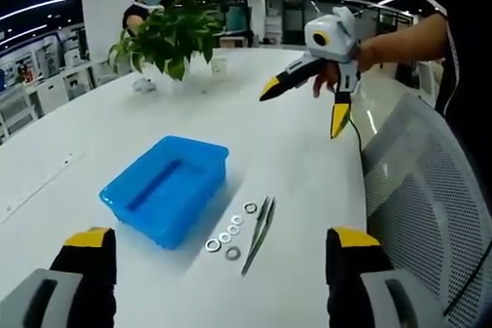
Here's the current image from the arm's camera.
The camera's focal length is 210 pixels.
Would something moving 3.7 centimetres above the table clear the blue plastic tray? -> No.
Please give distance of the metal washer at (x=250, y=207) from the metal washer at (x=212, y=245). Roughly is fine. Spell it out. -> Eight centimetres.
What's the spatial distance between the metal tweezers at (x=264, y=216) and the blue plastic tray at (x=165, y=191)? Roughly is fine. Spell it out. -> Sixteen centimetres.
